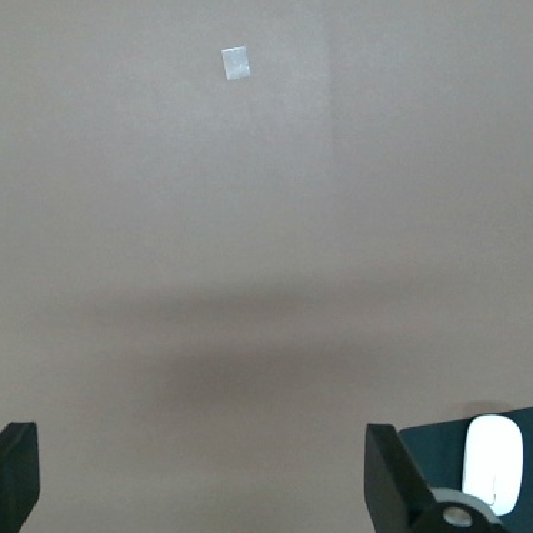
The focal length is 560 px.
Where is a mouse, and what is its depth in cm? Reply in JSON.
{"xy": [495, 456], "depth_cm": 55.9}
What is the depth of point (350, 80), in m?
0.54
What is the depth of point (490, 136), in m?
0.54
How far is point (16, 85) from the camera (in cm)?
55.7
